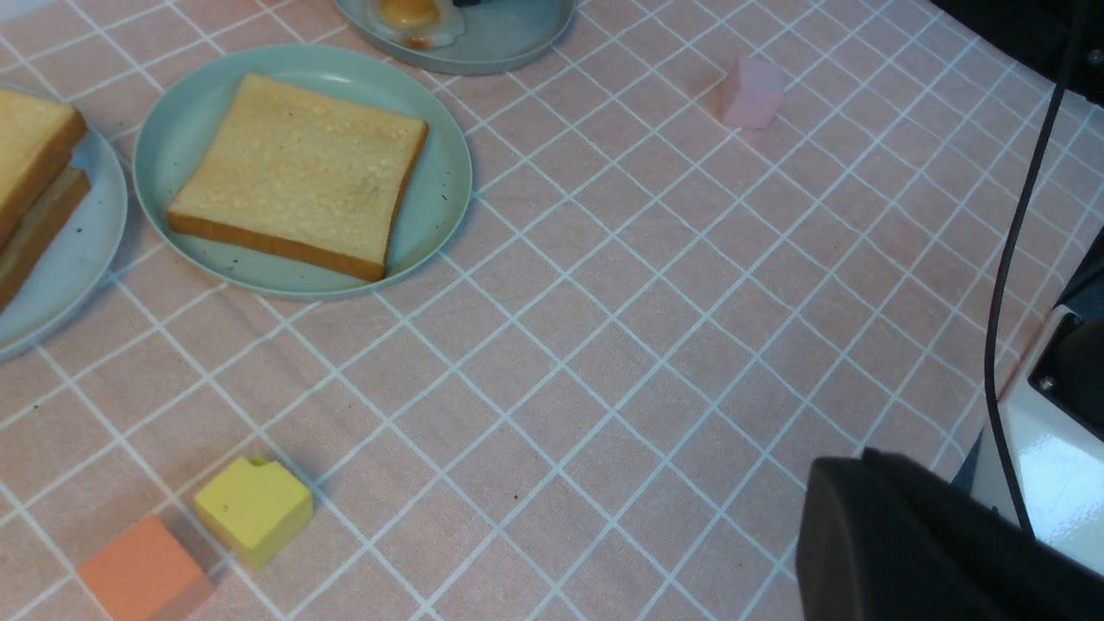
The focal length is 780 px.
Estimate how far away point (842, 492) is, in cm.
10.1
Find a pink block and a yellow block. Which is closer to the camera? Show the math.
Pink block: pixel (752, 94), depth ≈ 62.4 cm
Yellow block: pixel (254, 511), depth ≈ 35.1 cm
Comparison: 35.1 < 62.4
Closer to the camera: yellow block
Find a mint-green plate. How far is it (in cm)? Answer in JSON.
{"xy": [444, 185], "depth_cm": 54.0}
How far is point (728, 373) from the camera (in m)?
0.525
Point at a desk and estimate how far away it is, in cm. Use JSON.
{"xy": [604, 344], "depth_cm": 50.9}
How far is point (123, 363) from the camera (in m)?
0.414
